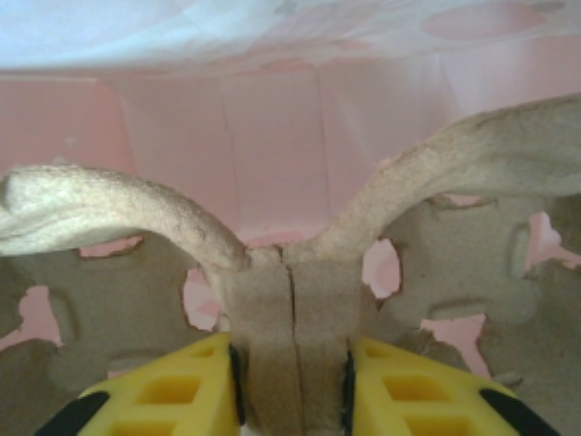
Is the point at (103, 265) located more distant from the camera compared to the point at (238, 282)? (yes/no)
Yes
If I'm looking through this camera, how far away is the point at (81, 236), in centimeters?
7.6cm
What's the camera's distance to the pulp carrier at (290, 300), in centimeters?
7.2cm
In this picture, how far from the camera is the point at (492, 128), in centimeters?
6.3cm
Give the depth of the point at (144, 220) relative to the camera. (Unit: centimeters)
6.6cm
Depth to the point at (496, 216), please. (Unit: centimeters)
9.0cm
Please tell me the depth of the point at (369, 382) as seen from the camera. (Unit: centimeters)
6.5cm
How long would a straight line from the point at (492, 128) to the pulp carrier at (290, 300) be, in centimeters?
4.9cm
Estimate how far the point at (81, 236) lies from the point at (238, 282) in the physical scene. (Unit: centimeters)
3.6cm
